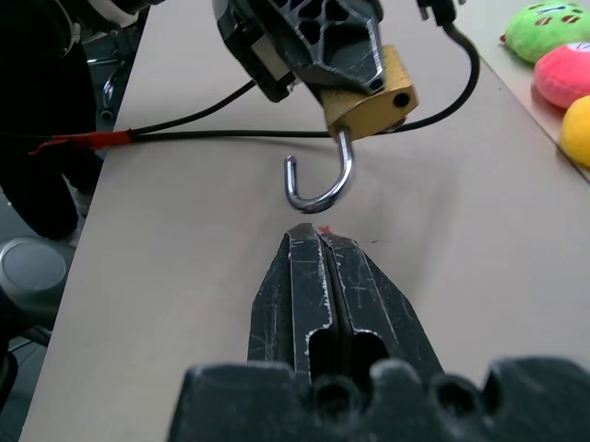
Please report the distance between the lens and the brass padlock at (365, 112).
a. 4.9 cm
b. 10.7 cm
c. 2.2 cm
b
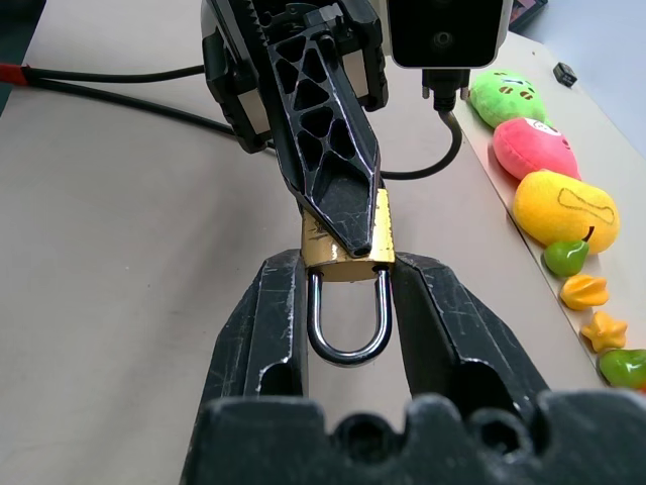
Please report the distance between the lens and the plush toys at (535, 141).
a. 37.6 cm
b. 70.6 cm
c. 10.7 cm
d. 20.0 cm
a
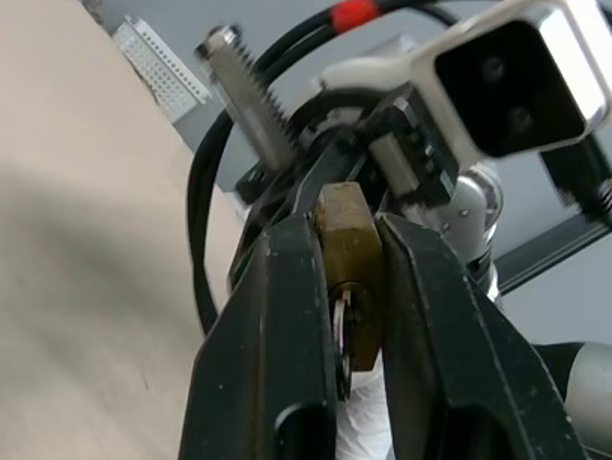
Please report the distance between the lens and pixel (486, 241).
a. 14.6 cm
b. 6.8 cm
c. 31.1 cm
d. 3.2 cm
c
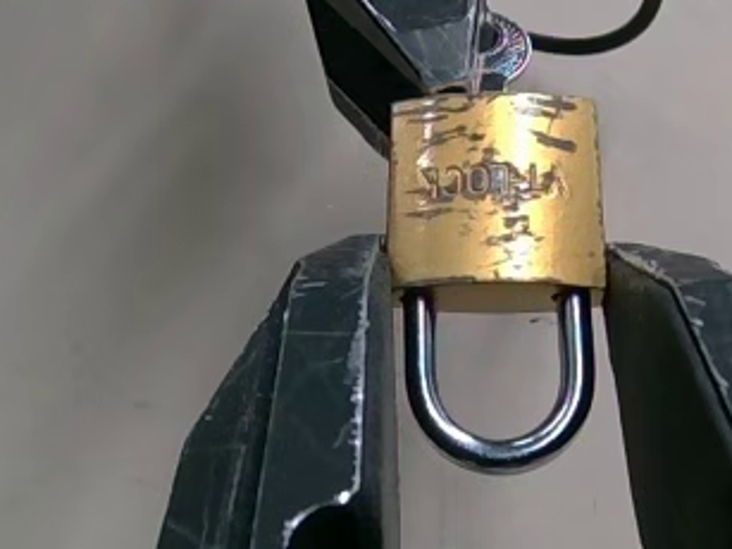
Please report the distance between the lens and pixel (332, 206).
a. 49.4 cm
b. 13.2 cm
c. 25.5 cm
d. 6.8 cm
c
